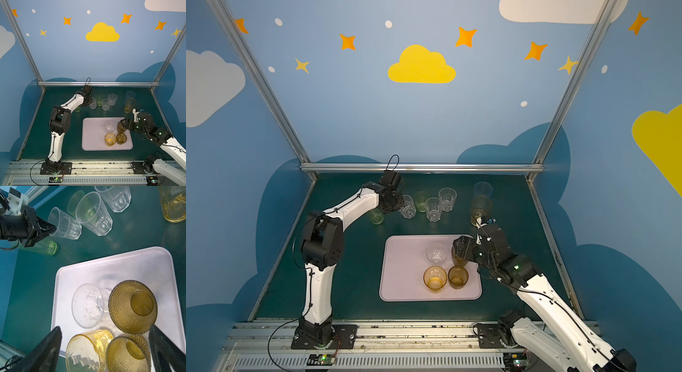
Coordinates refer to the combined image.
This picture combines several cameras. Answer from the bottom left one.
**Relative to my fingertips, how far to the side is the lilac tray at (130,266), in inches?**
Right: 2.9 in

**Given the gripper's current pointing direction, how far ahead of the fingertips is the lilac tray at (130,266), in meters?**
Approx. 0.195 m

